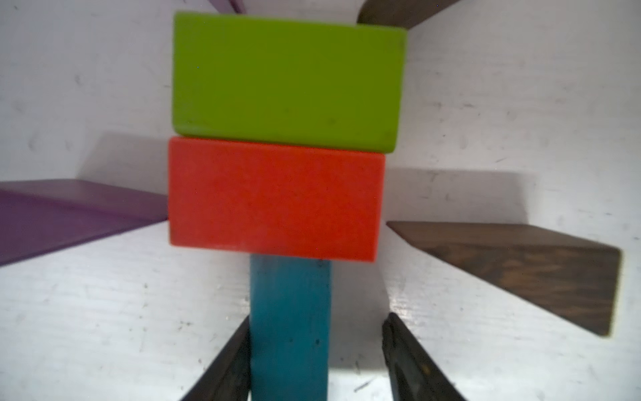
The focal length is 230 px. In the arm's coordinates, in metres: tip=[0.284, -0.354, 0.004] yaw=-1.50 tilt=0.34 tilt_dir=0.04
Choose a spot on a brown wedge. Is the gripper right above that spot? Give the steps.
Brown wedge: pixel (538, 274)
Going straight down, the gripper lands at: (319, 323)
Gap right in the picture ≈ 0.054 m
Gap up in the picture ≈ 0.037 m
Picture right, in the arm's axes = (cos(yaw), sin(yaw)) = (cos(-1.50), sin(-1.50)) = (0.071, -0.997)
Picture up, in the arm's axes = (-sin(yaw), cos(yaw)) = (0.997, 0.071)
Move = gap right × picture right + gap up × picture up = 0.054 × (0.071, -0.997) + 0.037 × (0.997, 0.071) = (0.041, -0.051) m
Goal = tip + move = (0.284, -0.354) + (0.041, -0.051) = (0.325, -0.405) m
Distance to move = √(0.041² + (-0.051)²) = 0.065 m
Lined up (within 0.02 m)? 0.065 ≥ 0.02, so no
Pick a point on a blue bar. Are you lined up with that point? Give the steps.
Blue bar: pixel (289, 330)
Going straight down, the gripper lands at: (319, 323)
Gap right in the picture ≈ -0.010 m
Gap up in the picture ≈ 0.011 m (measured parallel to the ground, though from here the point appears below the landing spot)
Picture right, in the arm's axes = (cos(yaw), sin(yaw)) = (cos(-1.50), sin(-1.50)) = (0.071, -0.997)
Picture up, in the arm's axes = (-sin(yaw), cos(yaw)) = (0.997, 0.071)
Move = gap right × picture right + gap up × picture up = -0.010 × (0.071, -0.997) + 0.011 × (0.997, 0.071) = (0.010, 0.011) m
Goal = tip + move = (0.284, -0.354) + (0.010, 0.011) = (0.294, -0.343) m
Distance to move = √(0.010² + 0.011²) = 0.015 m
Lined up (within 0.02 m)? 0.015 < 0.02, so yes
